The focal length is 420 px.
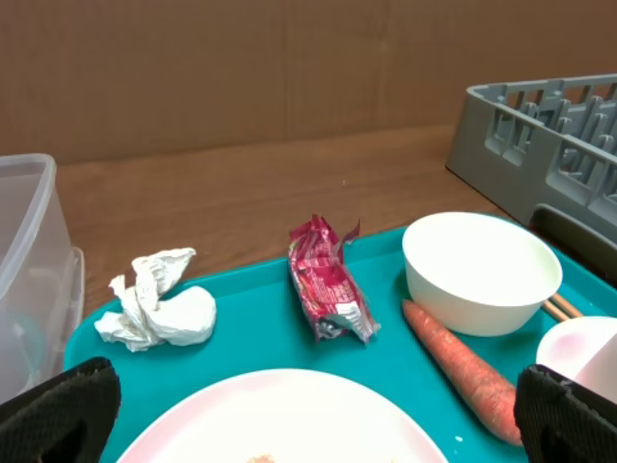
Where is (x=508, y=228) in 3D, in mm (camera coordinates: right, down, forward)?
(172, -3, 354)

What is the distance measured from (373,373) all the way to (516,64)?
2.080ft

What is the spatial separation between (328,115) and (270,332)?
412 millimetres

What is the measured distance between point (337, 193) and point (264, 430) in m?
0.311

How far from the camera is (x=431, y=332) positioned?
297mm

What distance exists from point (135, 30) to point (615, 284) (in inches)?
22.83

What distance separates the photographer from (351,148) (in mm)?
613

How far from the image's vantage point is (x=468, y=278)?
1.125ft

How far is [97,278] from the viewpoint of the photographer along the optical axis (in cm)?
37.2

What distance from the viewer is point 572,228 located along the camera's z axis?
1.283 ft

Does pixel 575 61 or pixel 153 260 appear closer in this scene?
pixel 153 260

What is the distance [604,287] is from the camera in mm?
340

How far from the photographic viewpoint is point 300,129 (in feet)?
2.082

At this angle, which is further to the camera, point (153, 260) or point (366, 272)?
point (366, 272)

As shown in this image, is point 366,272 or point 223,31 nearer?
point 366,272

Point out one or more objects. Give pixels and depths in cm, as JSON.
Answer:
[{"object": "plain brown cardboard wall", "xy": [291, 64], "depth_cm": 58.1}]

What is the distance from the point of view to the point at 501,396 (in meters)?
0.238

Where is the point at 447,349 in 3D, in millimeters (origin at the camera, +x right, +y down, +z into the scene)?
(95, 80, 281)
